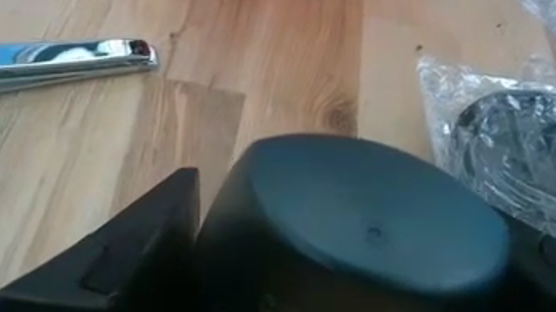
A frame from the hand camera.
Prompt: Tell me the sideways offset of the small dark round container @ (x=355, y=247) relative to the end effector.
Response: Right 0.2 centimeters

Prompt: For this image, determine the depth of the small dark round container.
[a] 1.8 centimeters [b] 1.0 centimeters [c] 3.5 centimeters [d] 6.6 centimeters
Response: d

